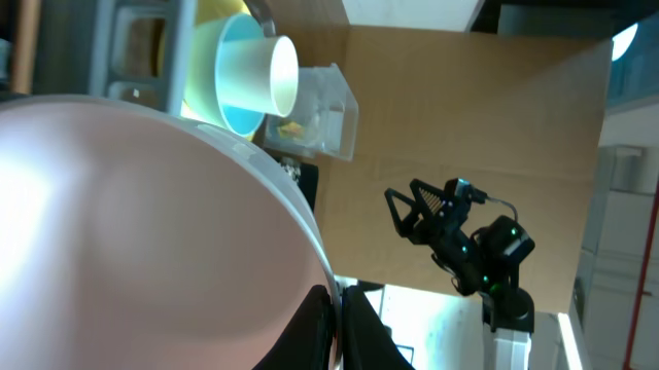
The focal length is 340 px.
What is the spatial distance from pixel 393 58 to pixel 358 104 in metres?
0.17

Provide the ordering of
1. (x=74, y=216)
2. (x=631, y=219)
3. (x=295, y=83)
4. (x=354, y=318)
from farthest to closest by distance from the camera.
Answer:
(x=631, y=219)
(x=295, y=83)
(x=74, y=216)
(x=354, y=318)

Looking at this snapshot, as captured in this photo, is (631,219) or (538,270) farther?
(631,219)

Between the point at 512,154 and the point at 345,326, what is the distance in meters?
1.05

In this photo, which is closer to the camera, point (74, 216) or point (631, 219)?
point (74, 216)

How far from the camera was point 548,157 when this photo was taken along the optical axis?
0.95m

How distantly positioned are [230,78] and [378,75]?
809 mm

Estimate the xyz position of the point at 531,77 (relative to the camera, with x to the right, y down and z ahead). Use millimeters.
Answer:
(574, -312, 955)

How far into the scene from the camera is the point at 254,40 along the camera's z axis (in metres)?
0.31

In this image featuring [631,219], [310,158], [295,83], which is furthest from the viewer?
[631,219]

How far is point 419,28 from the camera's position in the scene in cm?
101.0

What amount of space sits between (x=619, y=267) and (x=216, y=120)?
11.228 feet

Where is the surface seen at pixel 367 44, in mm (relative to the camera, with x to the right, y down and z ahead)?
(108, -441, 1042)

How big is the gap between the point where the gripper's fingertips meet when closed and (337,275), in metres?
1.02

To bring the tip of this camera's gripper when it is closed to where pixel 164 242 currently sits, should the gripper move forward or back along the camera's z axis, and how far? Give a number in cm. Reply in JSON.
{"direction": "forward", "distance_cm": 3.9}

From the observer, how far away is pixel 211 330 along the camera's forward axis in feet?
0.46

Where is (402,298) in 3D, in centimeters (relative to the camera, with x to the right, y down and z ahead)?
(61.7, 100.0, 295.5)

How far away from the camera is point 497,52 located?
969 mm

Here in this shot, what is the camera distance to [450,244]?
51.5 cm

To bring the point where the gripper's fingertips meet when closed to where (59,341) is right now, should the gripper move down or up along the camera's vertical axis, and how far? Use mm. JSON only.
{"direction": "down", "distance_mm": 26}

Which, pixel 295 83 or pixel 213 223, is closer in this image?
pixel 213 223

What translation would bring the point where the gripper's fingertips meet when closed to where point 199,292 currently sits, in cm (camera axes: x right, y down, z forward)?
(-5.5, 1.1, 4.4)

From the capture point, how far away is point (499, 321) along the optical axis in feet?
1.65

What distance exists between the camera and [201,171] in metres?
0.12

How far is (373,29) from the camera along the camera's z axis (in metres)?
1.04

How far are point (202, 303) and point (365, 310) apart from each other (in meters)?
0.09

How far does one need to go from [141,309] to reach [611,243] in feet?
11.30
